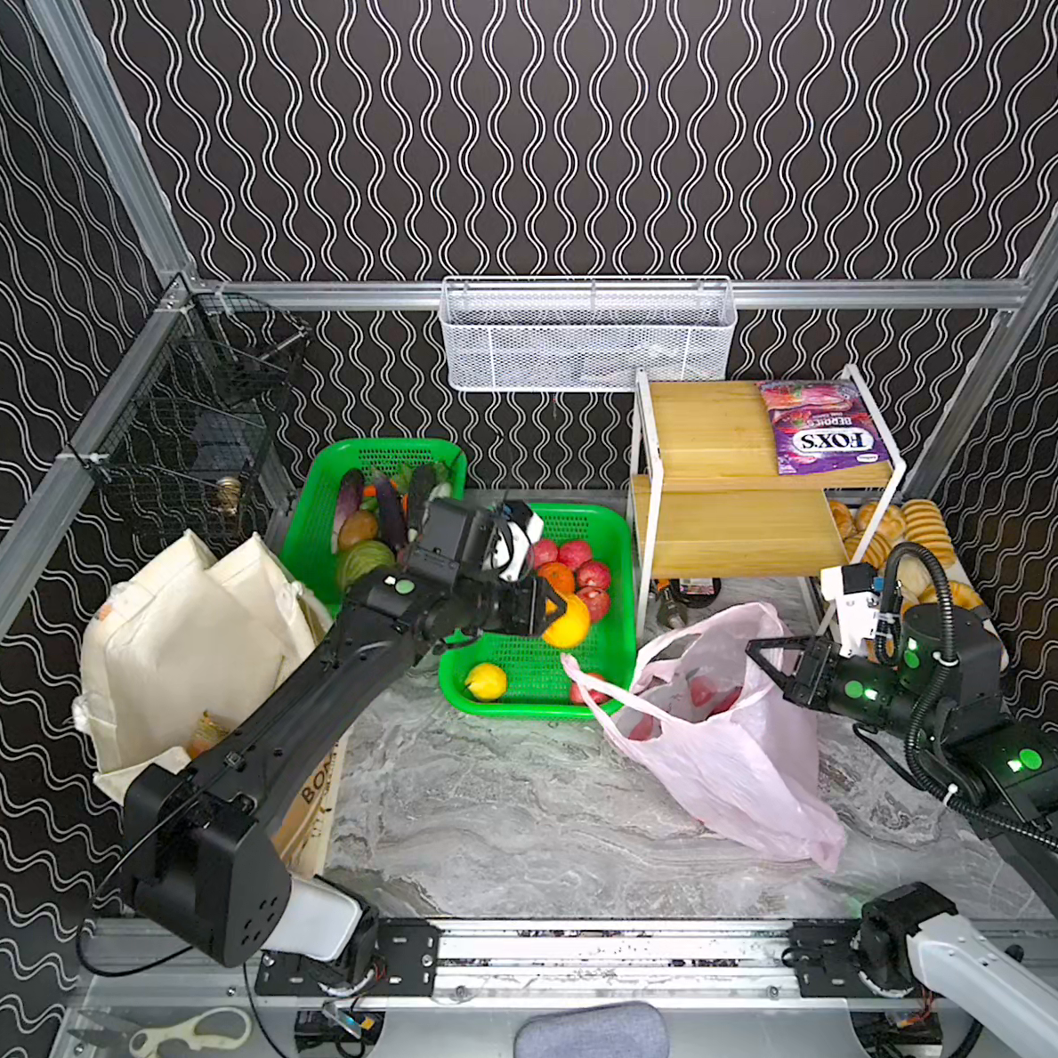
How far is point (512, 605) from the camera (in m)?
0.703
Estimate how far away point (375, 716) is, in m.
0.952
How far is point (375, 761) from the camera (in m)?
0.914
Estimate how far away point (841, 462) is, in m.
0.786
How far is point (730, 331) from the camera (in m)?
0.869
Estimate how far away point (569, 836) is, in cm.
85.1
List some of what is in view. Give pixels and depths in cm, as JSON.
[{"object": "purple eggplant", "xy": [351, 496], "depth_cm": 117.5}, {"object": "white wooden two-tier shelf", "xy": [730, 482], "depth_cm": 79.0}, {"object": "purple Fox's berries candy bag", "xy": [819, 426], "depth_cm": 79.8}]
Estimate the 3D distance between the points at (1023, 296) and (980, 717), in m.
0.719
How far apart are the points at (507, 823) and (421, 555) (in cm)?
42.3
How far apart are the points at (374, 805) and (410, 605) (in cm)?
44.4
